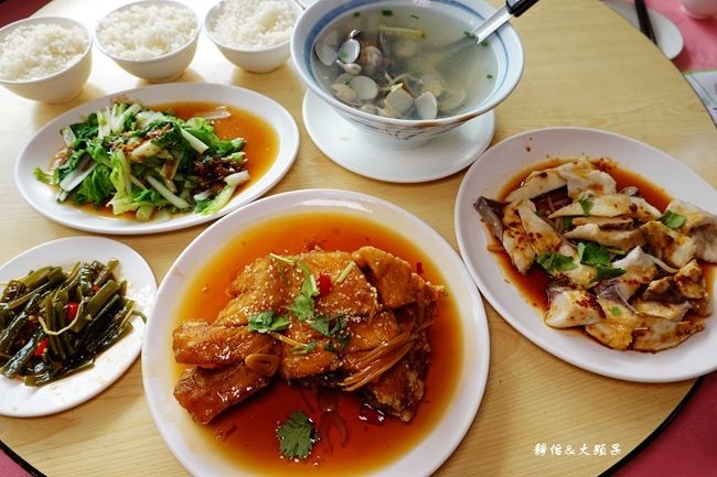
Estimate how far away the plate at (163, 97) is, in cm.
47.6
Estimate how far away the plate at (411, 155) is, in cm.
52.0
